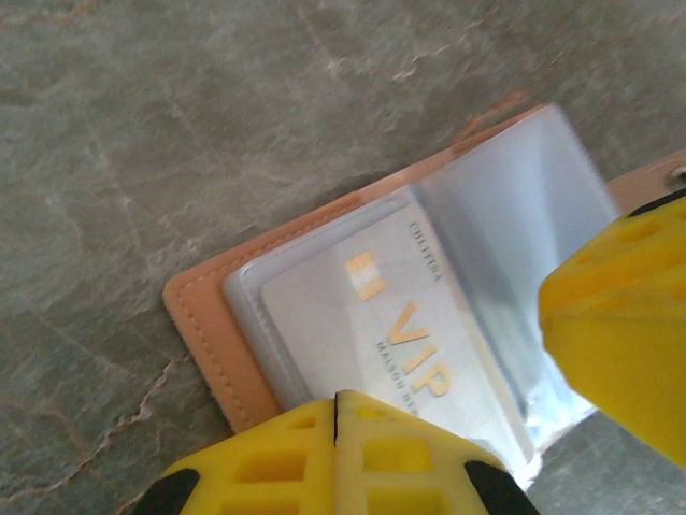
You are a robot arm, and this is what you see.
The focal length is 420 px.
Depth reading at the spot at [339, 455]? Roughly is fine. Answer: It's 65 mm away.
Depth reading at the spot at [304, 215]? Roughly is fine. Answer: It's 116 mm away.
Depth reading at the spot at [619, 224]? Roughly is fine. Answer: It's 114 mm away.
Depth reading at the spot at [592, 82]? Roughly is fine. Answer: It's 199 mm away.
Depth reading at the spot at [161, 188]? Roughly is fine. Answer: It's 100 mm away.
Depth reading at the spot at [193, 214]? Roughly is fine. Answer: It's 103 mm away.
